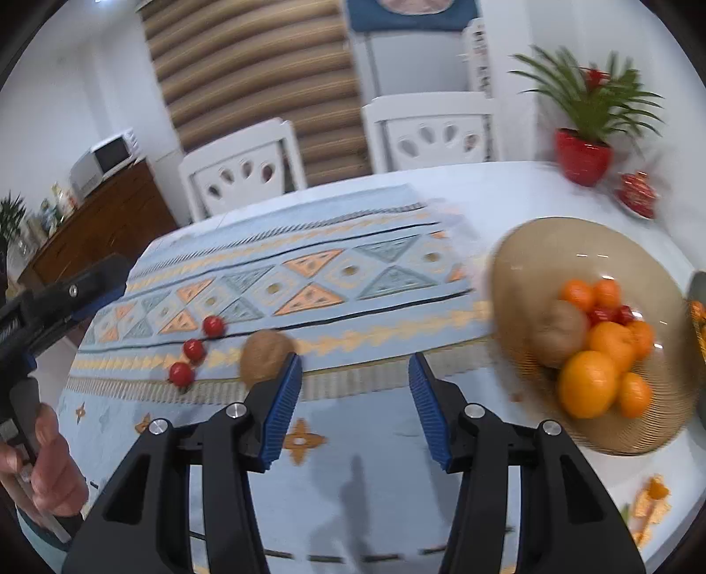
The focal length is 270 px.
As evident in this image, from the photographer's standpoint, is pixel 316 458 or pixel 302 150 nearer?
pixel 316 458

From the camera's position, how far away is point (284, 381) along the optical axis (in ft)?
0.324

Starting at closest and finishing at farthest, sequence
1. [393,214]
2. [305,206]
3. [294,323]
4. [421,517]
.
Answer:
[421,517] → [294,323] → [393,214] → [305,206]

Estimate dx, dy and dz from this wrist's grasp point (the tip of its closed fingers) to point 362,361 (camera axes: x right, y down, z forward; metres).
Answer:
(0.007, 0.028, 0.115)

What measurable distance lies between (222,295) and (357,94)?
162.8cm

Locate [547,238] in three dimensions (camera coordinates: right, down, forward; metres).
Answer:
(0.224, -0.061, 0.252)

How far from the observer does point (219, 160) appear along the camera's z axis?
2.097 ft

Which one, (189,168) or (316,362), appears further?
(189,168)

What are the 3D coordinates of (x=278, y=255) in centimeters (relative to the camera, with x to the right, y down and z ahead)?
(-10.8, -5.1, 38.1)

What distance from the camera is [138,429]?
0.217 metres

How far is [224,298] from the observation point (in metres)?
0.346

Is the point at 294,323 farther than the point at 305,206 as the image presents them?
No

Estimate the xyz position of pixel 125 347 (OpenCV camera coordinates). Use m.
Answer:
(-0.365, 0.090, 0.317)

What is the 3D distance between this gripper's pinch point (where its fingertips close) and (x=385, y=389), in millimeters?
106

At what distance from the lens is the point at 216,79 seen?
118.7 cm

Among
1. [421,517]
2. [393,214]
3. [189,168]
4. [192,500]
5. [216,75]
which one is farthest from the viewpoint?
[216,75]

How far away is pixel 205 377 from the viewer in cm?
26.1

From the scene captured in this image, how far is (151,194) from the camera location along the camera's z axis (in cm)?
139.9

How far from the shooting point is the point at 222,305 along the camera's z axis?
0.337 metres

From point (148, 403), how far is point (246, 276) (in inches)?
8.83

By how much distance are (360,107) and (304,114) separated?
1.194ft

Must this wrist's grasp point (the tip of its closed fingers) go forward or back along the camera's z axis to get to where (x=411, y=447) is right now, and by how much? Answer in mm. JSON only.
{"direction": "forward", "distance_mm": 50}

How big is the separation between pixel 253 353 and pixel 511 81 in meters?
0.850

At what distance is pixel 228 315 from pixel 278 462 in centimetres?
19.9

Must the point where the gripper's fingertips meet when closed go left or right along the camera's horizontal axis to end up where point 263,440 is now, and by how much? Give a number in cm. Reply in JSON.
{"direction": "left", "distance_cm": 2.8}

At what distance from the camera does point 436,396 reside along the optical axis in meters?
0.086

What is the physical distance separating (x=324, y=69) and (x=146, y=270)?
1.562 meters
